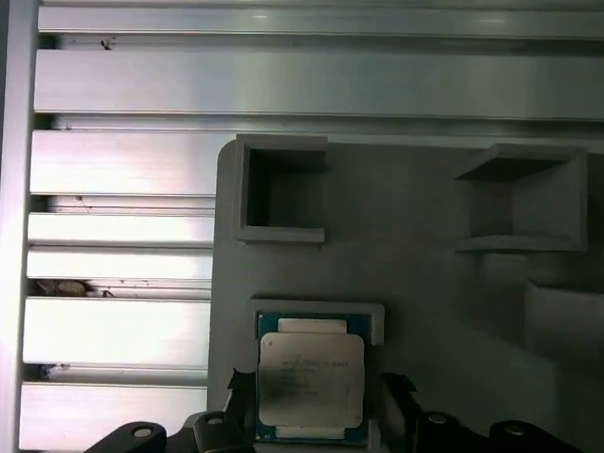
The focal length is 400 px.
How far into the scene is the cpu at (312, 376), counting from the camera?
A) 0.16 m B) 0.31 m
A)

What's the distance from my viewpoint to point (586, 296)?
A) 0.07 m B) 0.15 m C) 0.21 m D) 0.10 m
B)

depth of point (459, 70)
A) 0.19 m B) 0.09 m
A)

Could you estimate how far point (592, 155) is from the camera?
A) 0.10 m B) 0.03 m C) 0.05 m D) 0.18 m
D)

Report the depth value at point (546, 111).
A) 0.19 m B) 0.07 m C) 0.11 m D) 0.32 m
A)

